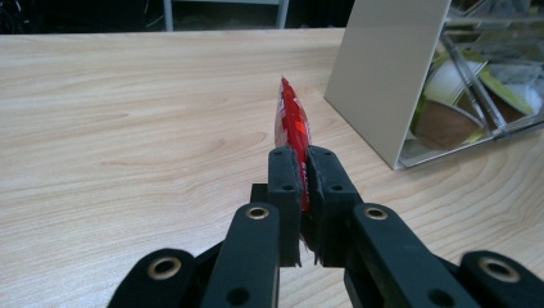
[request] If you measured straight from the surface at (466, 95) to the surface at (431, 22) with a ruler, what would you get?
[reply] About 6.2 centimeters
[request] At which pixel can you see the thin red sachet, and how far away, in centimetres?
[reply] (294, 122), 12.1 centimeters
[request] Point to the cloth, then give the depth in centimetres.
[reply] I can't spot any cloth.
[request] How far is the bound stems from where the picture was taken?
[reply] I don't see any bound stems in this image.
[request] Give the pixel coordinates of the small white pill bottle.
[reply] I can't see the small white pill bottle here.
